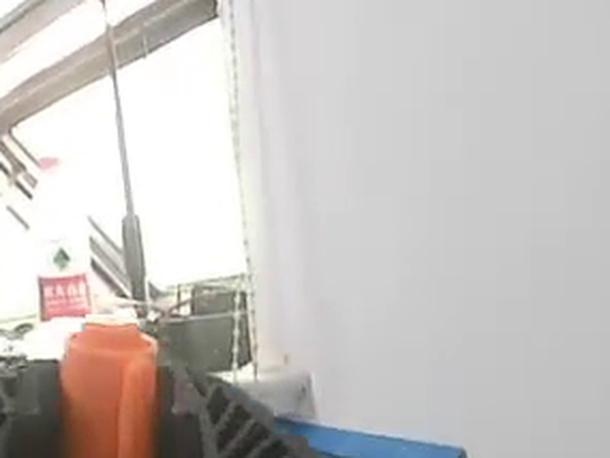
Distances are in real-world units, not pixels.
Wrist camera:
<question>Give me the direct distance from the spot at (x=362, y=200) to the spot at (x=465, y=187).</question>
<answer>88 millimeters.</answer>
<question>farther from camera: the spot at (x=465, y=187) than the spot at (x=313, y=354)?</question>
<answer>No.</answer>
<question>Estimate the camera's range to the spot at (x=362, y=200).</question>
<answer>696 millimeters.</answer>
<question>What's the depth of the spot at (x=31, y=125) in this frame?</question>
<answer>1233 millimeters.</answer>
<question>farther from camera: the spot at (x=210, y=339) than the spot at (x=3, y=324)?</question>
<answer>No.</answer>
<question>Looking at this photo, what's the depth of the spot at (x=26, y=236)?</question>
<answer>1248 millimeters.</answer>
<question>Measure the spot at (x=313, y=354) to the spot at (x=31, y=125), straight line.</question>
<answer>659 millimeters.</answer>
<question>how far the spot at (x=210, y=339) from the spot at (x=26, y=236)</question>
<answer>453 millimeters.</answer>
